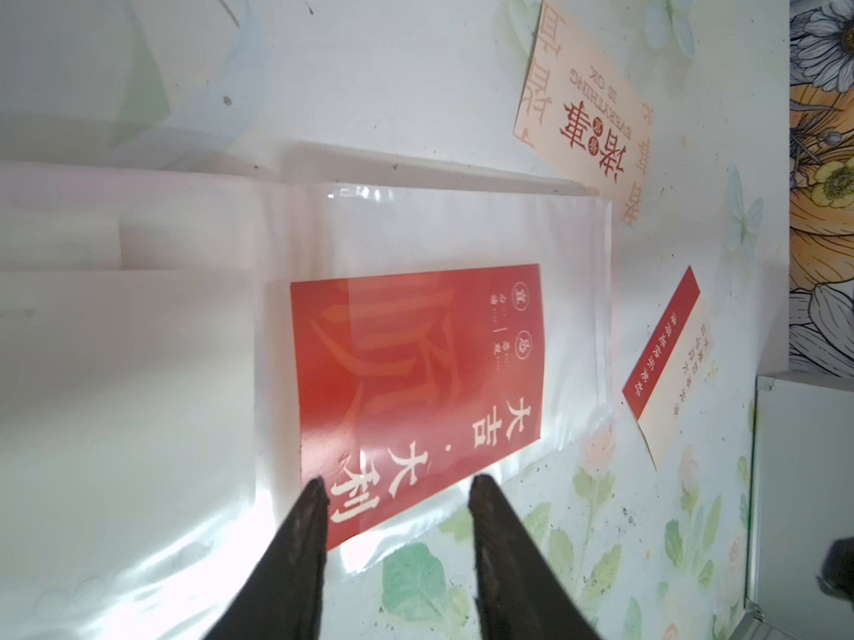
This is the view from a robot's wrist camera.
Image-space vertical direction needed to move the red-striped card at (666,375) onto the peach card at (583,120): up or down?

Up.

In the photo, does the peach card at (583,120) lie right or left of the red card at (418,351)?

Right.

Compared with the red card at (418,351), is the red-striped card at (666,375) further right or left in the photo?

Right.

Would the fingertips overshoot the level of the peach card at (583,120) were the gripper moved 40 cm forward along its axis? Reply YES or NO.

YES.

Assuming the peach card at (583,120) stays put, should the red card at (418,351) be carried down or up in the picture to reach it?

Up.

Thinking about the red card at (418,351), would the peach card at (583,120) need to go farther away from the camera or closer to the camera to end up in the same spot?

Closer.

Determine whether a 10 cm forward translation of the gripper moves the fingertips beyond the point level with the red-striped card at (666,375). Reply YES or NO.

NO.

